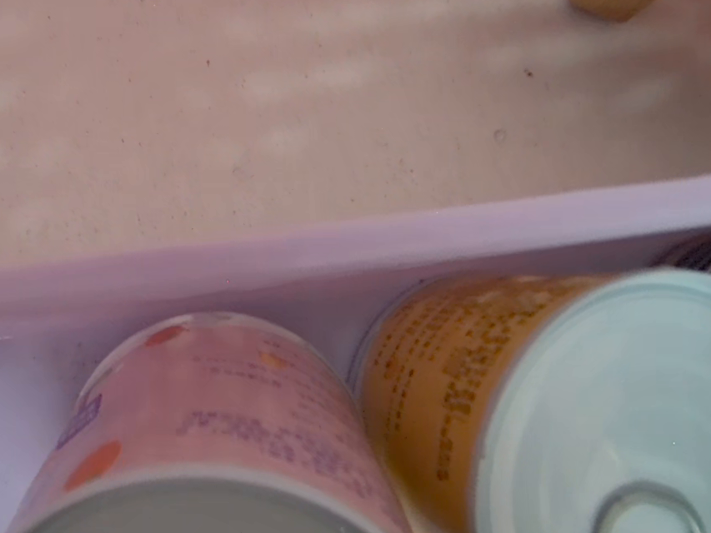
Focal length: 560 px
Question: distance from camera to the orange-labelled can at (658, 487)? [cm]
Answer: 11.6 centimeters.

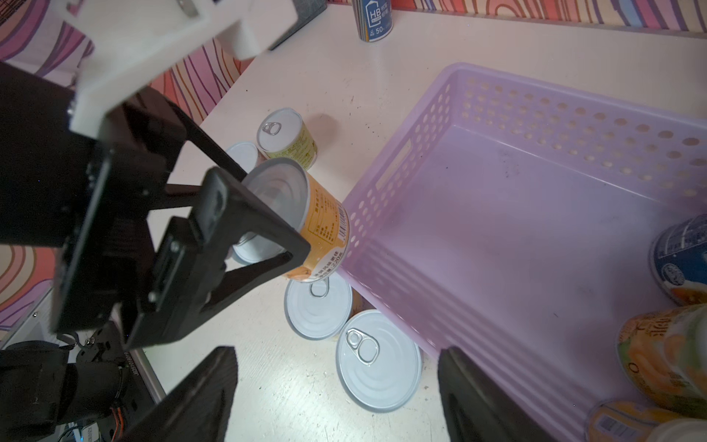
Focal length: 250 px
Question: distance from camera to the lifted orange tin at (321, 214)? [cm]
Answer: 16.7 centimeters.

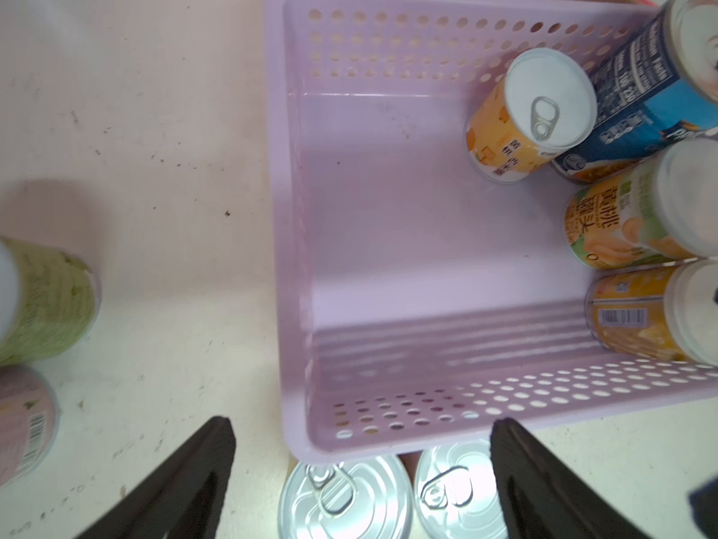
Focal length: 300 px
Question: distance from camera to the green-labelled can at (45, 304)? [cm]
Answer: 17.4 centimeters.

